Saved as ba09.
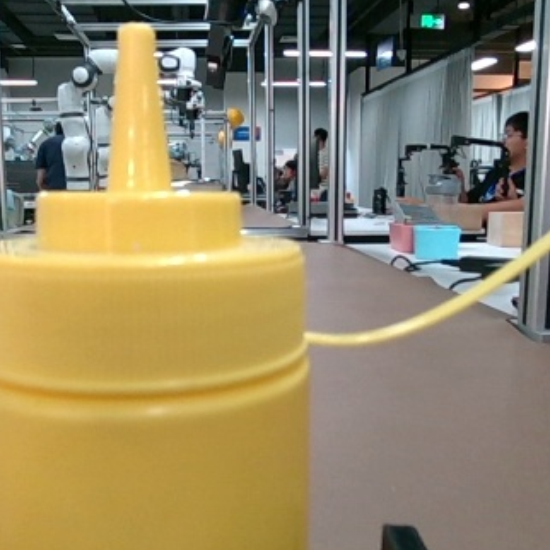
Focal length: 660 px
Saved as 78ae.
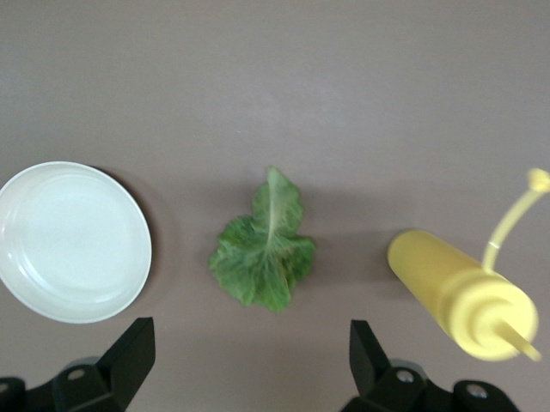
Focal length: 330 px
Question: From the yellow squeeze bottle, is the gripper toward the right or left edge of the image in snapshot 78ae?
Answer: left

